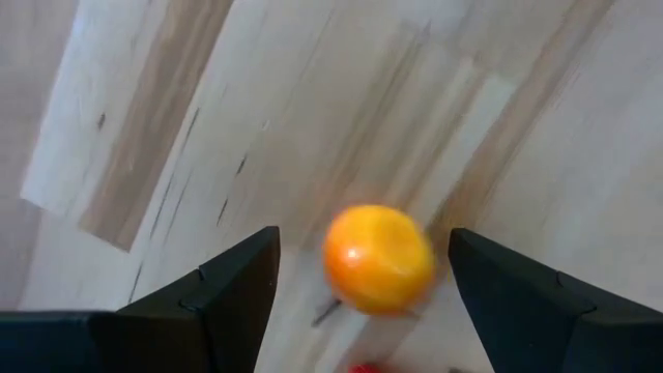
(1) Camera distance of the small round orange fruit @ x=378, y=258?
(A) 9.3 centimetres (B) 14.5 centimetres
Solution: (A)
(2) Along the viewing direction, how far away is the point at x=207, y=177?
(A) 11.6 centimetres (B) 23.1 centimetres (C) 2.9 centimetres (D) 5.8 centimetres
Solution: (A)
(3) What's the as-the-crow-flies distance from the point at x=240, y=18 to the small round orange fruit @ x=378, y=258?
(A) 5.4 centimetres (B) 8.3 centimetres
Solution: (B)
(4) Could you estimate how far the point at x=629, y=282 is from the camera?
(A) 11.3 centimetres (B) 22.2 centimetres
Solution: (A)
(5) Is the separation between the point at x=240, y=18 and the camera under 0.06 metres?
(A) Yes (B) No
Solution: (B)
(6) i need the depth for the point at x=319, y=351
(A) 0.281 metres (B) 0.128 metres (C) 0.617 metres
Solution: (B)
